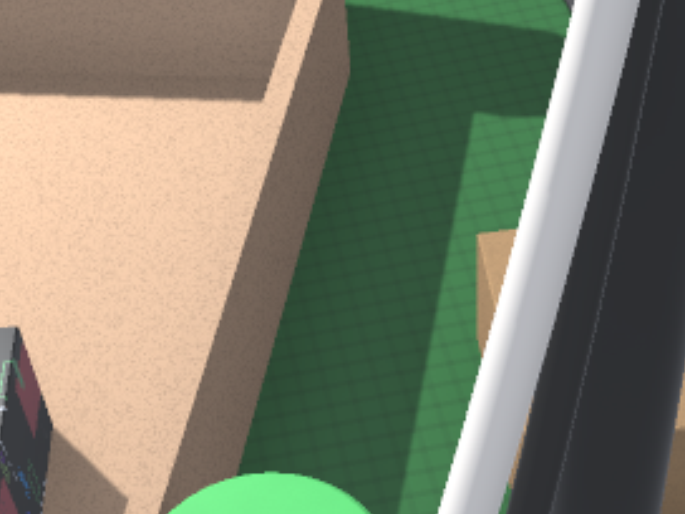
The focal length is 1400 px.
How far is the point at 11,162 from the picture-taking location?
70.3 cm

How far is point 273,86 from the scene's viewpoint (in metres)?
0.609

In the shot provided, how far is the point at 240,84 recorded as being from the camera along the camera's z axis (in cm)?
73.2

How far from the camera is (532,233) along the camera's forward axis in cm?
20.1
